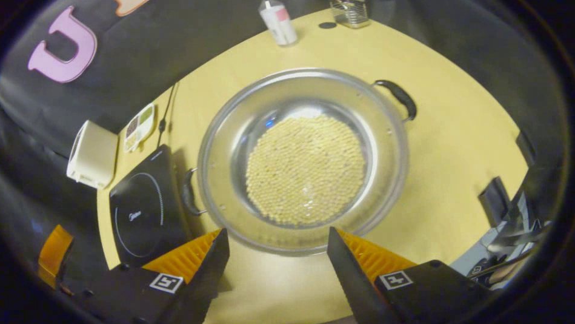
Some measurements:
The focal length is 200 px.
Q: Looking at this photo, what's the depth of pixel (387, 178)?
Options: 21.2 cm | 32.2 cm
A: 21.2 cm
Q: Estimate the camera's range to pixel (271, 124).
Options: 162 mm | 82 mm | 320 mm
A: 320 mm
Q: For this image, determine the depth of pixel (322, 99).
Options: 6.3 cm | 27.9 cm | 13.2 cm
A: 27.9 cm
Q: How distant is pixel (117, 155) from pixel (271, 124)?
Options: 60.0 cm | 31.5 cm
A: 60.0 cm
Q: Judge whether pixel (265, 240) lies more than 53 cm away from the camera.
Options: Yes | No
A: No
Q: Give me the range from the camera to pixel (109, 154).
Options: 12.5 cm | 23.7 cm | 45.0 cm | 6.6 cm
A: 45.0 cm
